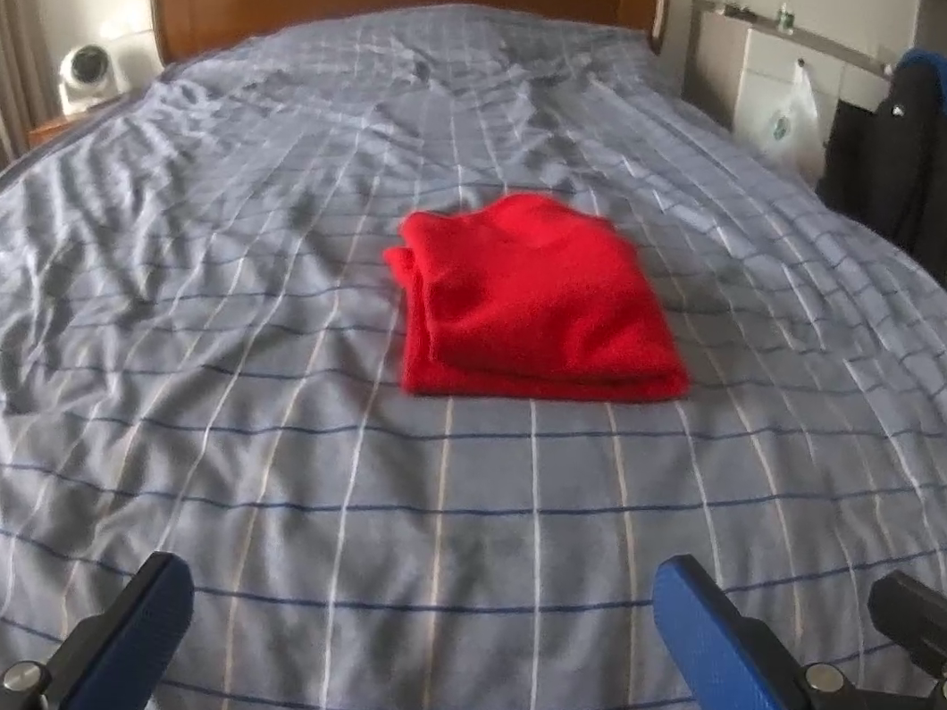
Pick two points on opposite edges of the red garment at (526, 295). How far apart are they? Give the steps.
Actual size: about 17.5 cm
Opposite edges: (401, 292), (657, 300)
Apparent size = sqrt((657 - 401)^2 + (300 - 292)^2) = 256 px
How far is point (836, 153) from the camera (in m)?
1.365
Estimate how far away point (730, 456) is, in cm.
29.1
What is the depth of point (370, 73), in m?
1.139
